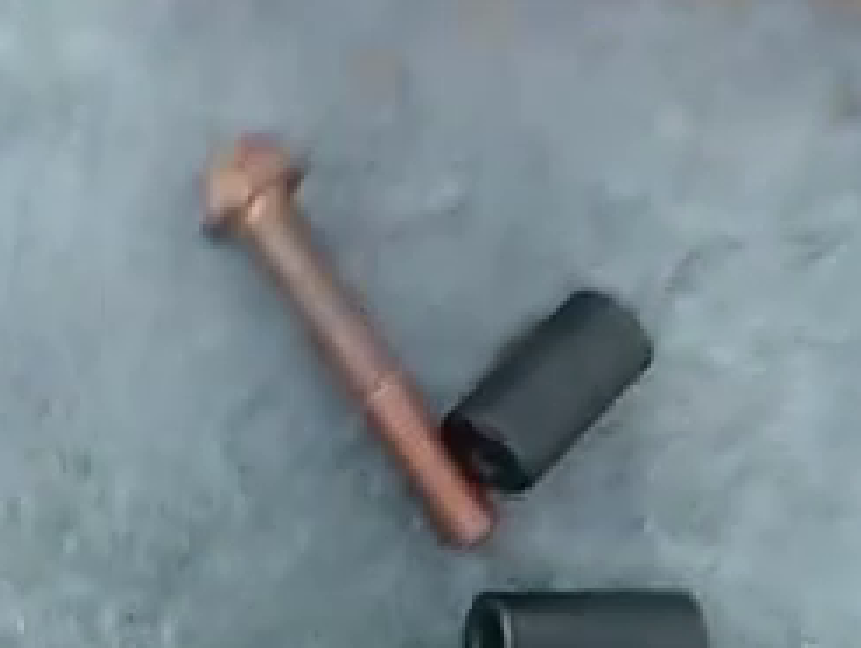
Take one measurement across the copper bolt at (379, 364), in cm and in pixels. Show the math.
Real size ≈ 7.3 cm
Edge pixels: (222, 157), (491, 511)
Size in pixels = √((491 − 222)² + (511 − 157)²) = 445 px
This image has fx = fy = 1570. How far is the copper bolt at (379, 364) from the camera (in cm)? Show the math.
Depth = focal length × real size / size in pixels = 1570 × 7.3 / 445 = 25.8 cm
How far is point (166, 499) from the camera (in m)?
0.253
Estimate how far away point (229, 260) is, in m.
0.267
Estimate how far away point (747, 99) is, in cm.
29.6
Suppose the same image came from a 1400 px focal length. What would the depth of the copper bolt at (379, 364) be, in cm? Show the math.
Depth = focal length × real size / size in pixels = 1400 × 7.3 / 445 = 23.0 cm
